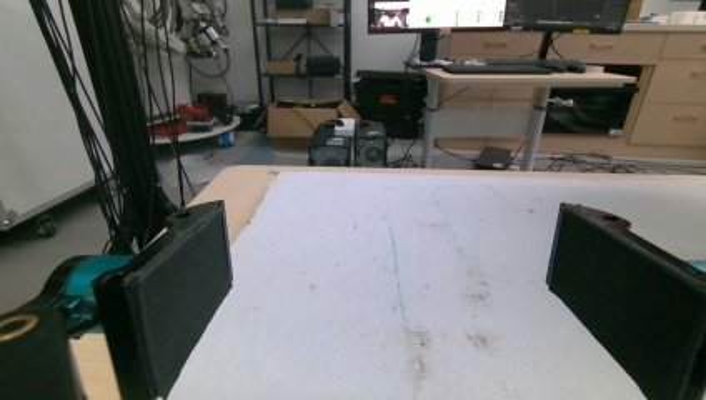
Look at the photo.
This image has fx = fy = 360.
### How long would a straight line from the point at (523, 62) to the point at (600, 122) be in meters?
1.35 metres

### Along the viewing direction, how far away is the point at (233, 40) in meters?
3.07 metres

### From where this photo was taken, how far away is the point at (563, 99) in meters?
2.60 metres

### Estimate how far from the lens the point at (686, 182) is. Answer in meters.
0.46 metres

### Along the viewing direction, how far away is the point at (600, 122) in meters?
2.63 metres

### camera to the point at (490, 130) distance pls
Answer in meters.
1.97 metres

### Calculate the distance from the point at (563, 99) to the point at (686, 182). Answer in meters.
2.51 metres

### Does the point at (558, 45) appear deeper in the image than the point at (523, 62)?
yes

